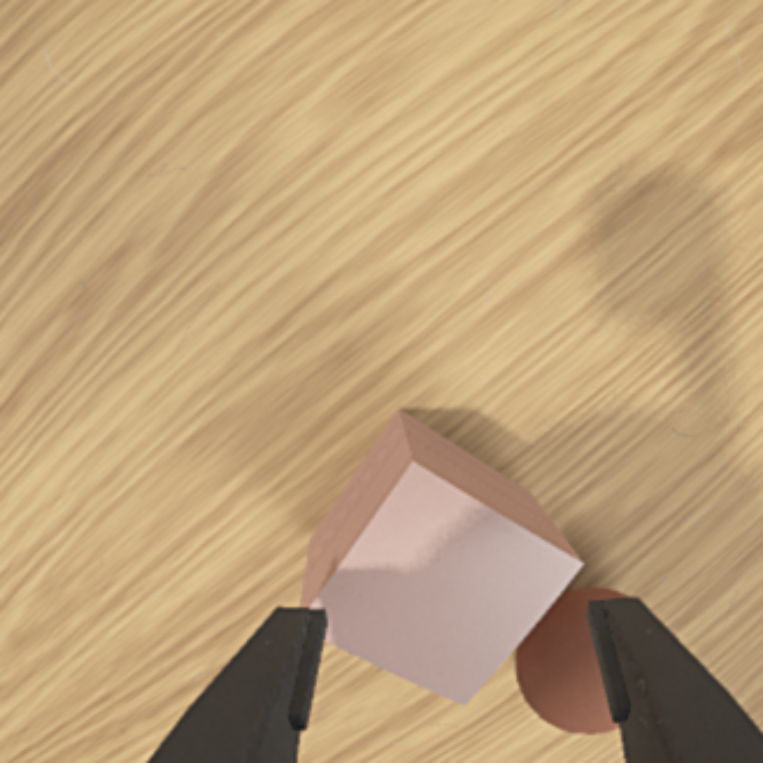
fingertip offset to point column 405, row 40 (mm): 13 to the left, 103 up, 86 forward
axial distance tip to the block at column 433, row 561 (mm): 17
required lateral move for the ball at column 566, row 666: right
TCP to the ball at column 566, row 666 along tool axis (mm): 21
